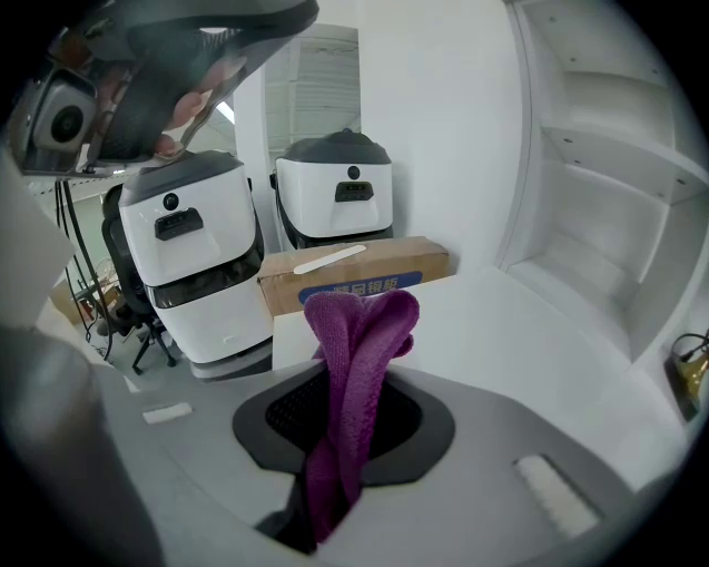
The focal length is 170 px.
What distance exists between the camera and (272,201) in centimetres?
110.4

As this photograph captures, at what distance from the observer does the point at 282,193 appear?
66.0cm

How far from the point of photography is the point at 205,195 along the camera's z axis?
1.275 feet

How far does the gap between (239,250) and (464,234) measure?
834mm

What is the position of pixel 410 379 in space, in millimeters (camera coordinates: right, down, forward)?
(28, 49, 77)

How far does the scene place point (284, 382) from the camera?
71mm

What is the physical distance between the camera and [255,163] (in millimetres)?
961

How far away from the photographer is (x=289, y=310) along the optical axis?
47.0 centimetres

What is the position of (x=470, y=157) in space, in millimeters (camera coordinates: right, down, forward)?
(392, -420, 418)

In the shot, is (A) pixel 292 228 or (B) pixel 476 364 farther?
(A) pixel 292 228

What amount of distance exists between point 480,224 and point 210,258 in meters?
0.922

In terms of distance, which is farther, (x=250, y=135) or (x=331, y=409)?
(x=250, y=135)

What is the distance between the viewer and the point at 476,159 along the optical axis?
39.9 centimetres

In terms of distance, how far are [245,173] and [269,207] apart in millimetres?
630

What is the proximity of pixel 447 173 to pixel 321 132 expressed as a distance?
16.709 ft

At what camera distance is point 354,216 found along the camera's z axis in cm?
67.8

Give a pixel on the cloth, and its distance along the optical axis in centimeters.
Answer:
(352, 381), 8.1 centimeters

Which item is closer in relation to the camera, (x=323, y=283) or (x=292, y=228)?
(x=323, y=283)
